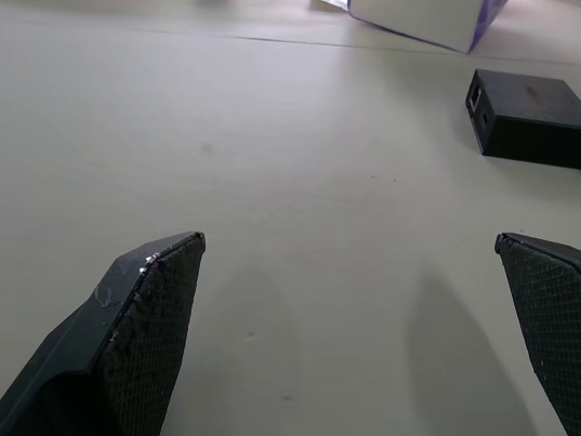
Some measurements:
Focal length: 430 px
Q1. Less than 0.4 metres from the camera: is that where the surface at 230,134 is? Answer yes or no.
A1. yes

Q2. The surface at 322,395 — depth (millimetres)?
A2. 98 millimetres

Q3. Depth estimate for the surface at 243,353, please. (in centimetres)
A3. 10.3 centimetres

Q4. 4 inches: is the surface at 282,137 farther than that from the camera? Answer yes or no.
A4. yes

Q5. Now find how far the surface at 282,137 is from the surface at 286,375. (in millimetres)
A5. 104 millimetres

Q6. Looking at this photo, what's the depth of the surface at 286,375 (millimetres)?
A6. 101 millimetres

